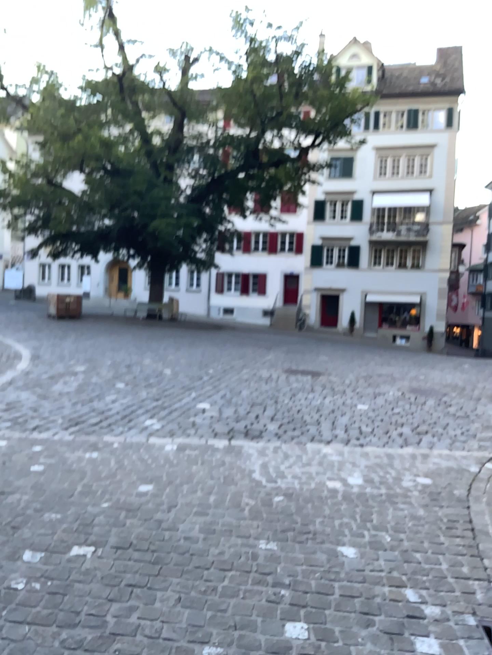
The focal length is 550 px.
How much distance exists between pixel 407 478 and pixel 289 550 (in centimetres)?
158

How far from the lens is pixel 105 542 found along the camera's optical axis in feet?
9.35

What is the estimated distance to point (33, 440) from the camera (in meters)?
4.32

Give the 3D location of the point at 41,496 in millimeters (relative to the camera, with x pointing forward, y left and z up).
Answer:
(3373, 1247, -1078)

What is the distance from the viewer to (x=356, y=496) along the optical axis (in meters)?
3.77

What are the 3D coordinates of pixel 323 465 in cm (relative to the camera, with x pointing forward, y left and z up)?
(438, -62, -115)

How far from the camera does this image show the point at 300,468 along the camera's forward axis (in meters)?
4.28

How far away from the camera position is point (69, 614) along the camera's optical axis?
222 centimetres

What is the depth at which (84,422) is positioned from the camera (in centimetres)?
489

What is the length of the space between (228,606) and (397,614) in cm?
74

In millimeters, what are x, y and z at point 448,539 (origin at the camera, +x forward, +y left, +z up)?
(3180, -1172, -1267)

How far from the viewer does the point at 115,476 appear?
12.5 feet

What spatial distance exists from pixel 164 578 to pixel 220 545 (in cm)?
45

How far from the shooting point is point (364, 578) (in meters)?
2.69

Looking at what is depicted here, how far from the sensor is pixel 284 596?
248cm
